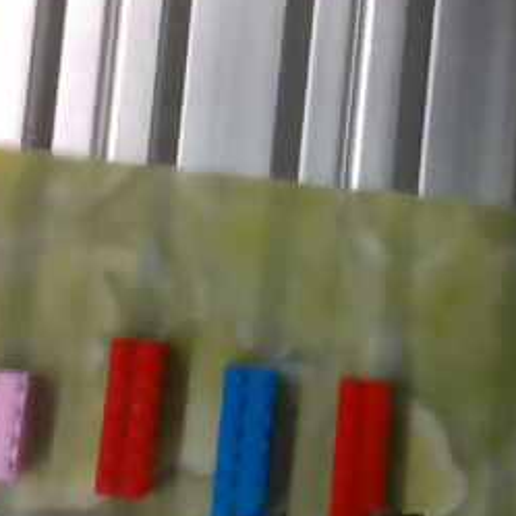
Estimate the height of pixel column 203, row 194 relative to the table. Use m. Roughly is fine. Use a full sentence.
Measured up from the table, pixel column 203, row 194 is at 0.00 meters.
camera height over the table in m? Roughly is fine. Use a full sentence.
The camera is 0.30 meters above the table.
